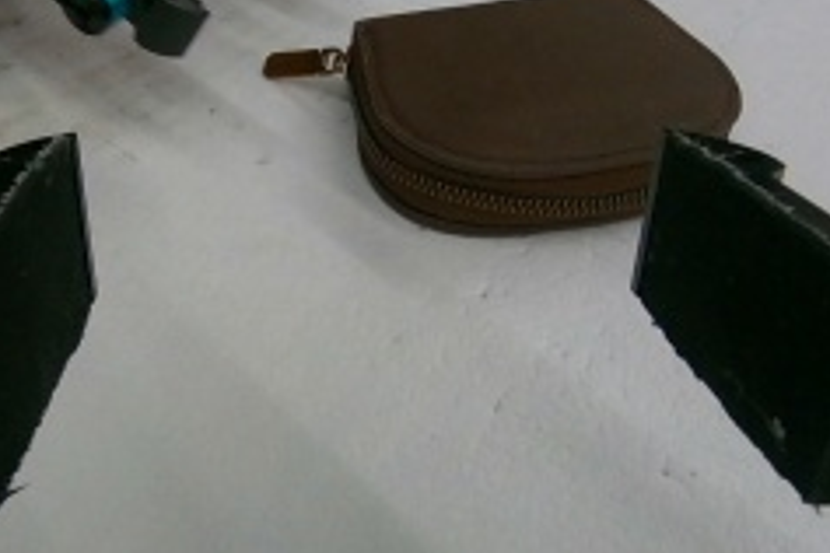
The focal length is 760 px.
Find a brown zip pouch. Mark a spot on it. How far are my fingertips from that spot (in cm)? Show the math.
Where the fingertips would meet: at (363, 264), depth ≈ 11.2 cm
Brown zip pouch: at (523, 96), depth ≈ 21.3 cm
Forward = object depth - fingertip depth = 21.3 - 11.2 = 10.1 cm
Right of the fingertips ≈ 5.3 cm
Down from the fingertips ≈ -4.1 cm
Distance = √(forward² + right² + down²) = √(10.1² + 5.3² + (-4.1)²) = 12.1 cm
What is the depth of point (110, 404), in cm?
17.7
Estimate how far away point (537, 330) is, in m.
0.189
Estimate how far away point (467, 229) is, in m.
0.214
